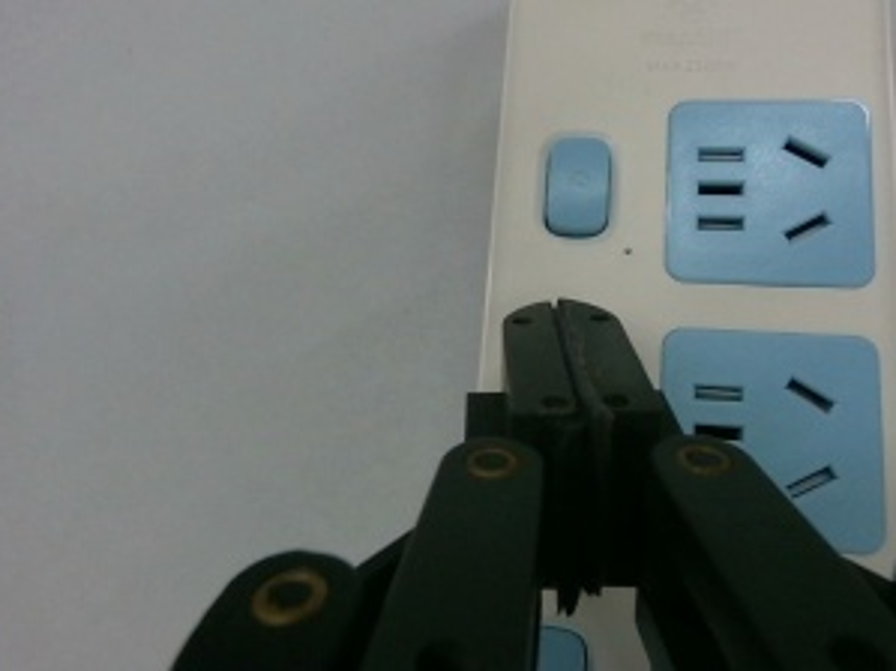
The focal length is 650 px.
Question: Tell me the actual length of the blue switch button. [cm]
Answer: 1.8 cm

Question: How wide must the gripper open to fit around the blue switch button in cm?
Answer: 1.1 cm

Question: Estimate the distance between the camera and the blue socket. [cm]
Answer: 10.4 cm

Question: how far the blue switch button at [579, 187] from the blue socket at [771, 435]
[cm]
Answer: 5.3 cm

